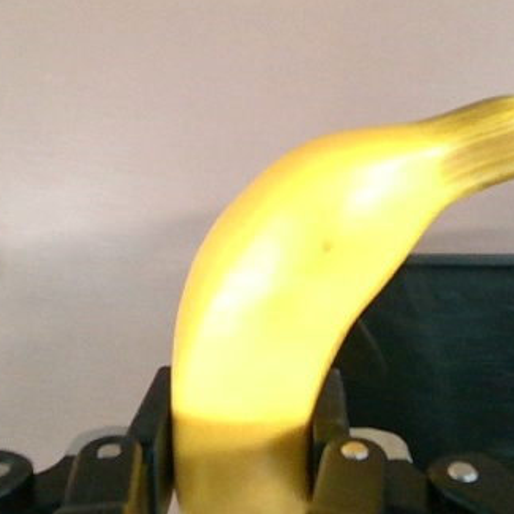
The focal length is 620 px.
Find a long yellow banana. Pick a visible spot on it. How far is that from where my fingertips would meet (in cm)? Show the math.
Where the fingertips would meet: pixel (246, 423), depth ≈ 16.4 cm
Long yellow banana: pixel (291, 263), depth ≈ 12.9 cm
Forward = object depth - fingertip depth = 12.9 - 16.4 = -3.5 cm
Right of the fingertips ≈ 1.2 cm
Down from the fingertips ≈ -4.7 cm
Total distance = sqrt(forward^2 + right^2 + down^2) = sqrt((-3.5)^2 + 1.2^2 + (-4.7)^2) = 6.0 cm
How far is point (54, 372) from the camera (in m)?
0.365
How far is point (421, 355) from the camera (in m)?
0.341
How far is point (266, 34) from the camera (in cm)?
35.0
